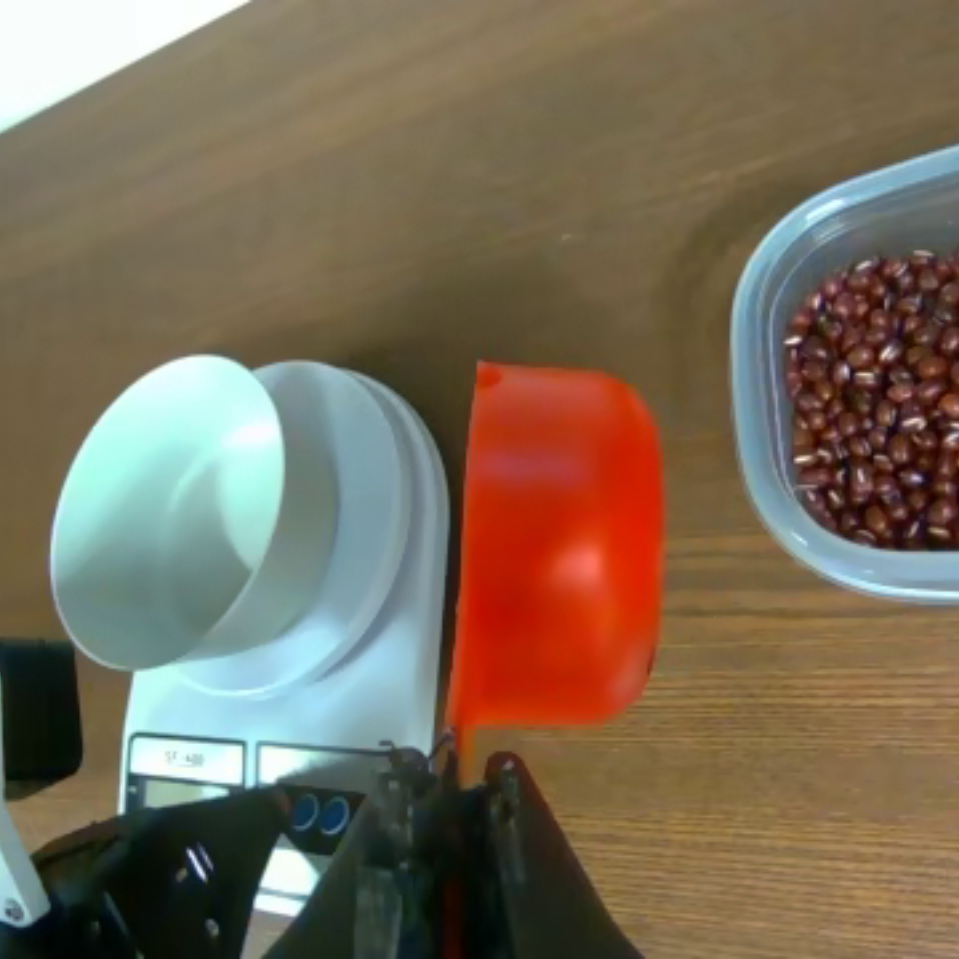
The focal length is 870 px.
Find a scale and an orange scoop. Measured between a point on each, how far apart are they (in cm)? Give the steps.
Scale: at (273, 715), depth ≈ 34.3 cm
Orange scoop: at (558, 635), depth ≈ 9.7 cm
Difference in the image plane ≈ 11.6 cm
Depth difference = 34.3 - 9.7 = 24.6 cm
Straight-line distance = sqrt(difference in the image plane^2 + depth difference^2) = sqrt(11.6^2 + 24.6^2) = 27.2 cm
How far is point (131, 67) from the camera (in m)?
0.603
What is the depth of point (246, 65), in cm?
53.5
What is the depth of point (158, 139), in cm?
55.6
